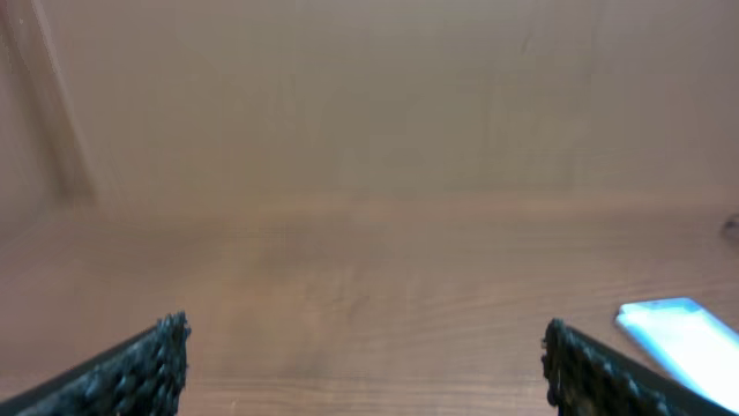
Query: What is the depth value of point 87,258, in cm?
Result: Approximately 47.8 centimetres.
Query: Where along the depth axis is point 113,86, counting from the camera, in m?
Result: Approximately 0.578 metres.
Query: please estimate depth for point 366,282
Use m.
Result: Approximately 0.413 metres.
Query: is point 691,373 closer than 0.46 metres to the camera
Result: Yep.
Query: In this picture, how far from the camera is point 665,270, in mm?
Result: Approximately 411 millimetres.
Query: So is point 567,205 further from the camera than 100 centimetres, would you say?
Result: Nope.
